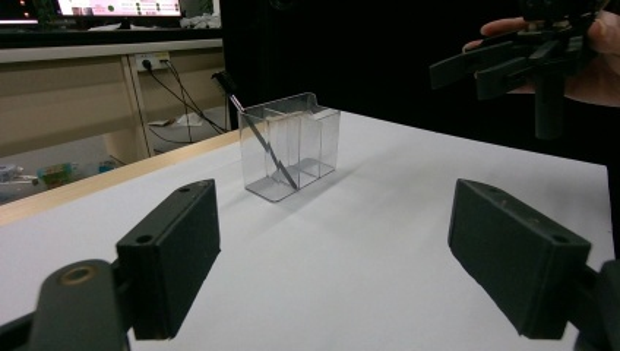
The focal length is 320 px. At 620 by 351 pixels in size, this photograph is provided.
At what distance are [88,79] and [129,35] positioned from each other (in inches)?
10.33

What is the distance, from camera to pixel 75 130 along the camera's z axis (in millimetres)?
1403

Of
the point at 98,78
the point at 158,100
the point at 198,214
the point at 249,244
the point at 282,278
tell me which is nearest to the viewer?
the point at 198,214

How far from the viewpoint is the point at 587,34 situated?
263 mm

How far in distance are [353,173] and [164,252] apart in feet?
1.314

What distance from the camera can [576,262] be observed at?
6.6 centimetres

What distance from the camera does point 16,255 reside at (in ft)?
0.948

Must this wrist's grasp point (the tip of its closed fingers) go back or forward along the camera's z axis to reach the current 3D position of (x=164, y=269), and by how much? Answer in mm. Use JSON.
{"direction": "back", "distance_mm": 49}

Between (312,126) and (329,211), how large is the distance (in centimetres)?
10.3

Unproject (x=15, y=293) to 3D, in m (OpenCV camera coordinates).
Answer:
(-0.233, 0.093, 0.250)

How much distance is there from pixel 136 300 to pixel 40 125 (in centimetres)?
168.8

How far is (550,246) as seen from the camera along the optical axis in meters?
0.066

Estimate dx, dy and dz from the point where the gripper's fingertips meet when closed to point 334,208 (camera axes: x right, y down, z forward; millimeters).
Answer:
(18, 30, 256)

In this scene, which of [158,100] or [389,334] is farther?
[158,100]

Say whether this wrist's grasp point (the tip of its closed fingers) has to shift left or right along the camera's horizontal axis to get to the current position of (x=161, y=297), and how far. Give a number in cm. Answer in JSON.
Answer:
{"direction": "left", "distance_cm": 4.0}

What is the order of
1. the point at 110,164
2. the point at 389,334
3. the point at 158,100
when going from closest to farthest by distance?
1. the point at 389,334
2. the point at 158,100
3. the point at 110,164

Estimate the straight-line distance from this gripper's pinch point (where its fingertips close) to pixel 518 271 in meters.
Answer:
0.058

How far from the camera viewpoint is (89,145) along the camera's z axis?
2079 mm

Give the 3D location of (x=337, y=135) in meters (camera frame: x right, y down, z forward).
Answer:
(0.036, -0.055, 0.431)

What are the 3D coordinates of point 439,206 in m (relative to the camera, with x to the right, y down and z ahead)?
(0.155, 0.037, 0.379)

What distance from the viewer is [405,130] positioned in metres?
0.629

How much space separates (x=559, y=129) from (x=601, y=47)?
0.290 feet

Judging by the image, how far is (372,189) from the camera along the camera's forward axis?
412 millimetres

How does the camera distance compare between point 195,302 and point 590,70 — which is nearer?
point 195,302

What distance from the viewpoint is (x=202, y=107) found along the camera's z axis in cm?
168.3

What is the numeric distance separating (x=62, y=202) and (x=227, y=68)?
107.5 centimetres

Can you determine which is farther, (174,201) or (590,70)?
(590,70)
